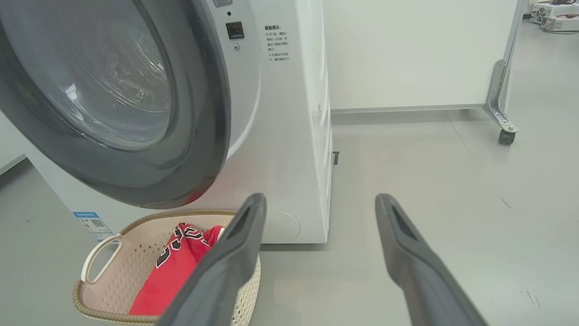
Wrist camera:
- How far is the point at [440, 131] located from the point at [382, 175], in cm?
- around 36.0 cm
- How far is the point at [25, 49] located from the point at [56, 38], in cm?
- around 4.9 cm
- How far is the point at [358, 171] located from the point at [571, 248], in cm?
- around 55.4 cm
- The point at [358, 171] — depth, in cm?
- around 88.7 cm
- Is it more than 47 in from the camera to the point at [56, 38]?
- nope
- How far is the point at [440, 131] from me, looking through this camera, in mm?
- around 1018 mm
